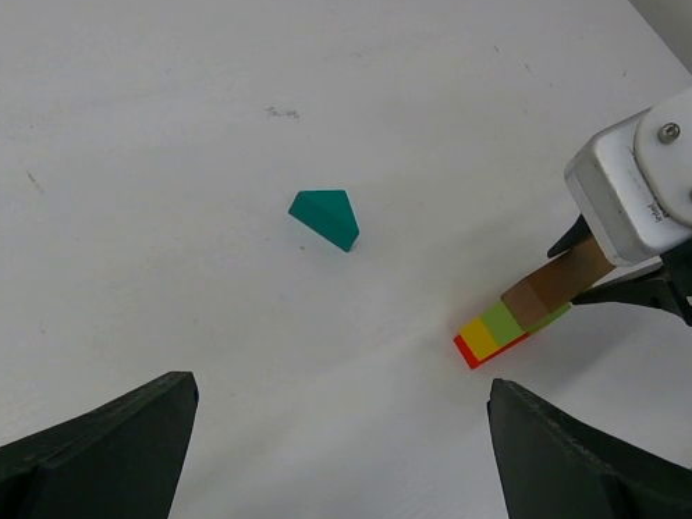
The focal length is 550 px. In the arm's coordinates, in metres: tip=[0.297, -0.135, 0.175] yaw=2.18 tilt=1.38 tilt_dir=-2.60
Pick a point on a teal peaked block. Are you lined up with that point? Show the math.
Teal peaked block: at (322, 209)
Going straight down, the gripper lands at: (240, 495)
Offset right in the picture ≈ 0.028 m
Offset up in the picture ≈ 0.176 m
Picture right, in the arm's axes = (cos(yaw), sin(yaw)) = (cos(2.18), sin(2.18)) = (-0.572, 0.820)
Picture up, in the arm's axes = (-sin(yaw), cos(yaw)) = (-0.820, -0.572)
Move = offset right × picture right + offset up × picture up = 0.028 × (-0.572, 0.820) + 0.176 × (-0.820, -0.572) = (-0.160, -0.078) m
Target = tip + move = (0.297, -0.135) + (-0.160, -0.078) = (0.137, -0.213) m
Length of the move = √((-0.160)² + (-0.078)²) = 0.178 m
Lined up (within 0.02 m)? 0.178 ≥ 0.02, so no
